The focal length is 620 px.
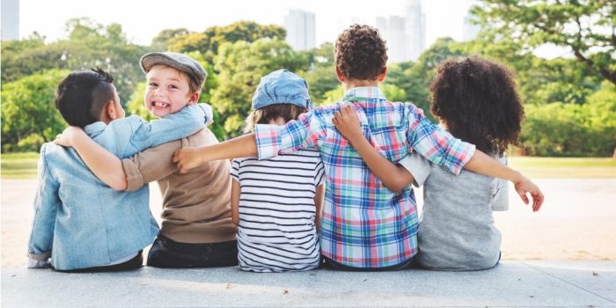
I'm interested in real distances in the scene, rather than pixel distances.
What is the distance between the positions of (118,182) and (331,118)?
0.83m

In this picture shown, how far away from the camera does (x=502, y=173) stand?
2309mm

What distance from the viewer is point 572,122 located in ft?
88.6

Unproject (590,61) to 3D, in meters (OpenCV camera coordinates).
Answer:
(7.81, -2.56, 16.98)

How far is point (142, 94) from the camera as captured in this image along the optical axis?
22.9 metres

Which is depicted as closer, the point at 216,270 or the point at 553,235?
the point at 216,270

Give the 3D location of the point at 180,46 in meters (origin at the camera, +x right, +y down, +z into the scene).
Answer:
(-6.30, -5.34, 30.50)

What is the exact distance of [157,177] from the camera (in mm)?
2346

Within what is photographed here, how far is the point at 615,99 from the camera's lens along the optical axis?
21.6m

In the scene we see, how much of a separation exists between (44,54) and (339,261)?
30.9 metres

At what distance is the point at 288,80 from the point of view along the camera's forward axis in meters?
2.37

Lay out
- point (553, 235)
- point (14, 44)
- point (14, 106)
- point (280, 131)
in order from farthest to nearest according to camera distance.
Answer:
point (14, 44) > point (14, 106) > point (553, 235) > point (280, 131)

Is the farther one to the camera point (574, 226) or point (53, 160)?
point (574, 226)

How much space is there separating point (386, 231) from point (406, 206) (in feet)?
0.46

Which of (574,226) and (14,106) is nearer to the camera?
(574,226)

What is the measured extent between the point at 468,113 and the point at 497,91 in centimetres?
15

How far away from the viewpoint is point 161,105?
8.08 ft

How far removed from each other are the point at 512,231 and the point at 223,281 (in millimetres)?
7040

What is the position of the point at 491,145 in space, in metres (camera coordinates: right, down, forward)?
(0.74, -0.03, 2.47)

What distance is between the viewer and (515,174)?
7.48ft

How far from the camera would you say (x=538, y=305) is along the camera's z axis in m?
1.96

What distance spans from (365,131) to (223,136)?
22.3 metres

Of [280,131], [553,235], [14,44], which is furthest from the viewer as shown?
[14,44]
